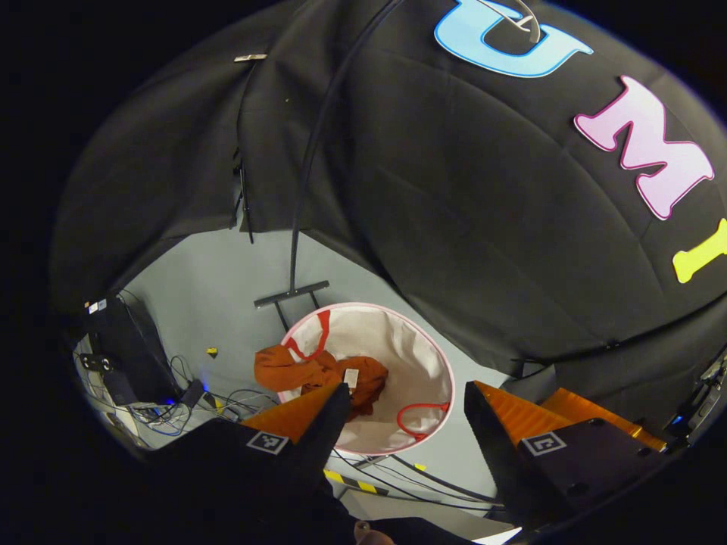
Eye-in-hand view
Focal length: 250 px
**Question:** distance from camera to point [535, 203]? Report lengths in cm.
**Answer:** 43.3

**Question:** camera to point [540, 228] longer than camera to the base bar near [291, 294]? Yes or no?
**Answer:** No.

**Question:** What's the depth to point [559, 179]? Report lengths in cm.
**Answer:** 36.0

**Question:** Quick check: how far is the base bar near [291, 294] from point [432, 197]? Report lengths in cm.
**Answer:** 68.3

